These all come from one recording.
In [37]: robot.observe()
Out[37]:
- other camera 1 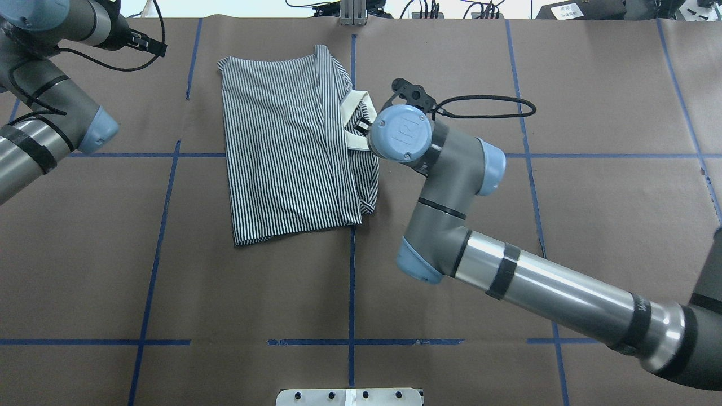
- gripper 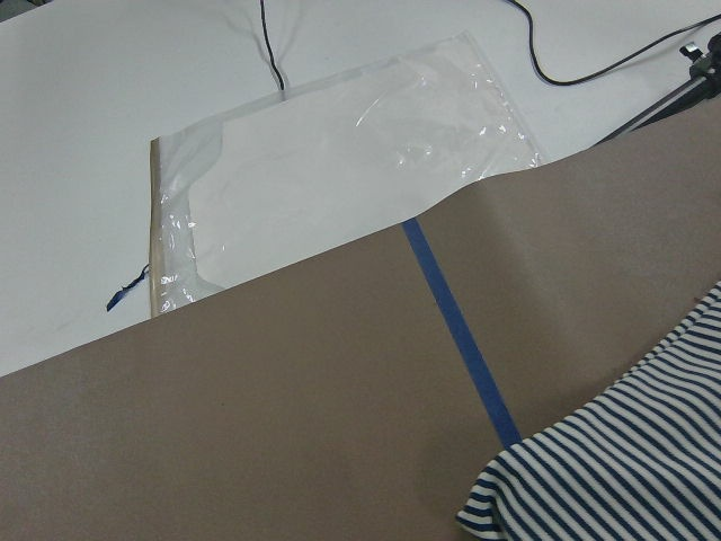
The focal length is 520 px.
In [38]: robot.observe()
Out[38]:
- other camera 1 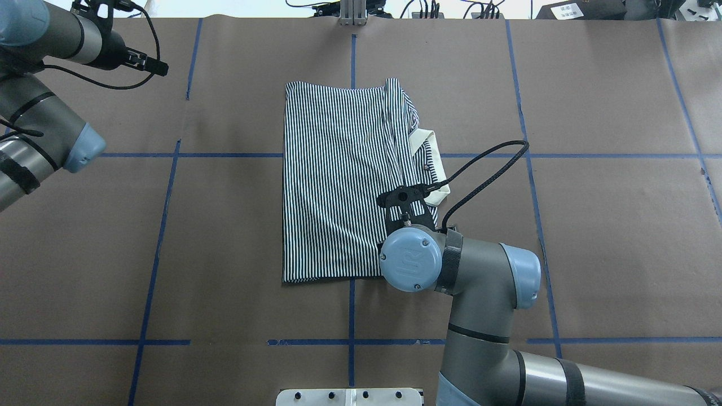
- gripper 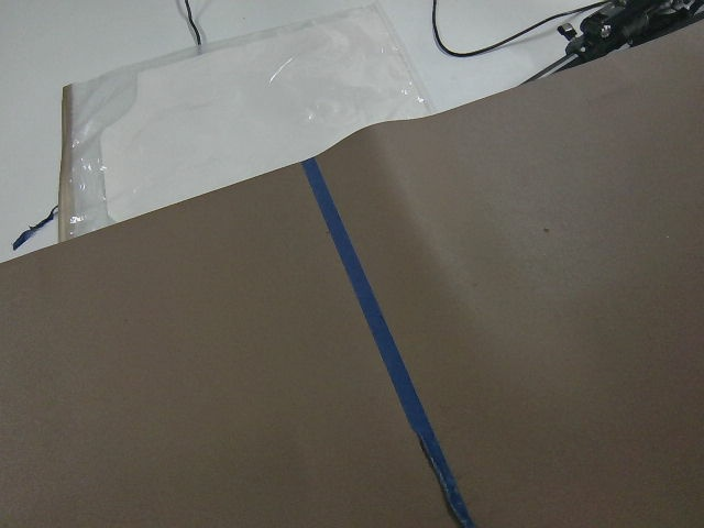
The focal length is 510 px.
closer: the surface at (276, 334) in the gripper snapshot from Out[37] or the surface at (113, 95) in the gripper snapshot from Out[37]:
the surface at (276, 334) in the gripper snapshot from Out[37]
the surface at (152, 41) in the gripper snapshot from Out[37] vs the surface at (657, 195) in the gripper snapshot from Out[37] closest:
the surface at (657, 195) in the gripper snapshot from Out[37]
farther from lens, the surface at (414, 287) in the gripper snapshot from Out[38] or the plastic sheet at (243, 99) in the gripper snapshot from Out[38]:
the plastic sheet at (243, 99) in the gripper snapshot from Out[38]
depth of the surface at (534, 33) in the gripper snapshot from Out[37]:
22 inches
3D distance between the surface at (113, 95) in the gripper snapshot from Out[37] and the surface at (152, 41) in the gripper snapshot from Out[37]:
4 inches
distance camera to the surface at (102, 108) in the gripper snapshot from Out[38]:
22 inches
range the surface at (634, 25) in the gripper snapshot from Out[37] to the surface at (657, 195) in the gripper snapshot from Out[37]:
12 inches
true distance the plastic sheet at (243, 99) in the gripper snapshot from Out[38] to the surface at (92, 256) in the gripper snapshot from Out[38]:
11 inches
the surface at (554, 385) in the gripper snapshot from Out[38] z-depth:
11 inches
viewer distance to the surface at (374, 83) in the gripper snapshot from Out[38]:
21 inches
